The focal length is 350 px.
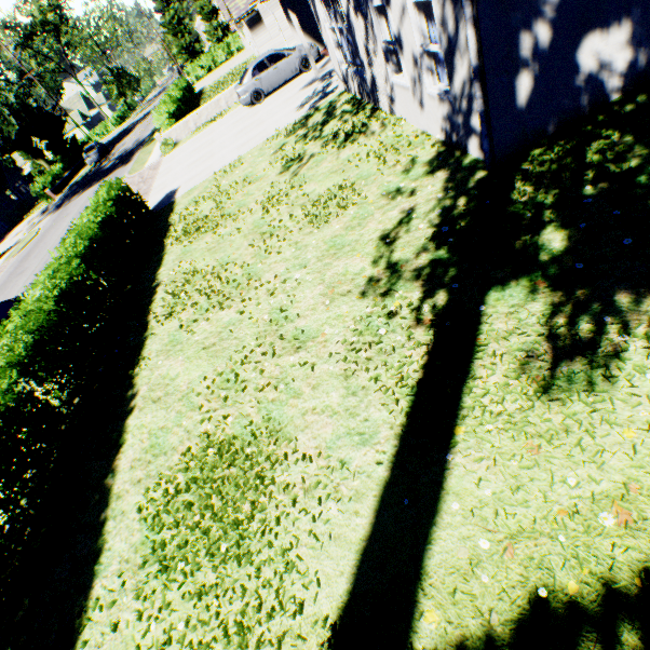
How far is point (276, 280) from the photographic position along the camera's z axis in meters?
7.13

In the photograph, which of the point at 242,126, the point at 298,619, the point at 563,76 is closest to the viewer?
the point at 298,619

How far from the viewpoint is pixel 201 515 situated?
4.35 meters

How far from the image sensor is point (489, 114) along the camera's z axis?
5.55 m

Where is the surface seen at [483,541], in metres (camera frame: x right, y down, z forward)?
(1.36, 1.86, 2.92)

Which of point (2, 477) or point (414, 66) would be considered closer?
point (2, 477)

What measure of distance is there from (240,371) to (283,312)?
132cm

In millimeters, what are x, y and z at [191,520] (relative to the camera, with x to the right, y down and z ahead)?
(-1700, 2498, 4390)

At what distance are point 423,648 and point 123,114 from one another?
273 ft

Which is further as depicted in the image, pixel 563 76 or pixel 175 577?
pixel 563 76

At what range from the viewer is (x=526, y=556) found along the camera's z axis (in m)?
2.73

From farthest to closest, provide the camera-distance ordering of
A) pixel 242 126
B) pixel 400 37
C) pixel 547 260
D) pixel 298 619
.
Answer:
pixel 242 126, pixel 400 37, pixel 547 260, pixel 298 619

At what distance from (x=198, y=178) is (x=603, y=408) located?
52.7 ft

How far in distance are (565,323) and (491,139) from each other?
3.72 meters

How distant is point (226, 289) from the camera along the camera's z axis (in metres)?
7.84

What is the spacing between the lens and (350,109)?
1171 centimetres

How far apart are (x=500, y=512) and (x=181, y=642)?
3463mm

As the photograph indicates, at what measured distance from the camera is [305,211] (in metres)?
8.47

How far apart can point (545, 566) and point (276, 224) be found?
8.11 metres

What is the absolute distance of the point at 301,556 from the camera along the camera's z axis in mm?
3555

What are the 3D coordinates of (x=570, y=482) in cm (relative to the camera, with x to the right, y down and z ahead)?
(209, 134, 289)

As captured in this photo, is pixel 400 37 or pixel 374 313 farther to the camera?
pixel 400 37

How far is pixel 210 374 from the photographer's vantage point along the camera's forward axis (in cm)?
618
